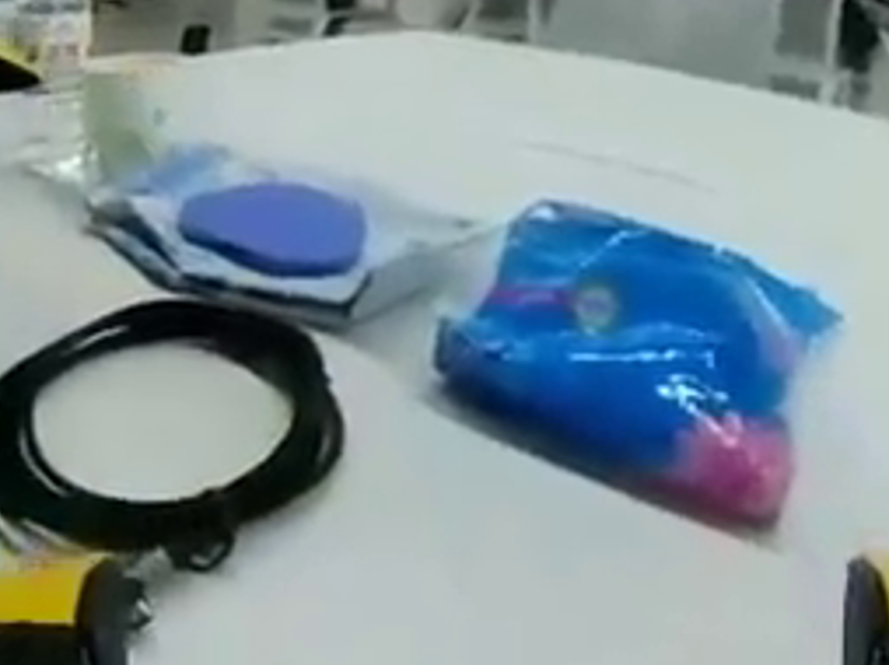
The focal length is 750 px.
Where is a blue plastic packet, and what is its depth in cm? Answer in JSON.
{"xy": [638, 348], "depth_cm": 24.0}
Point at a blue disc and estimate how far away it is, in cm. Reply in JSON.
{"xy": [274, 225], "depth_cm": 36.6}
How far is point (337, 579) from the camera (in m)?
0.18
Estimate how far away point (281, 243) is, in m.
0.35
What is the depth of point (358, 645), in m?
0.16
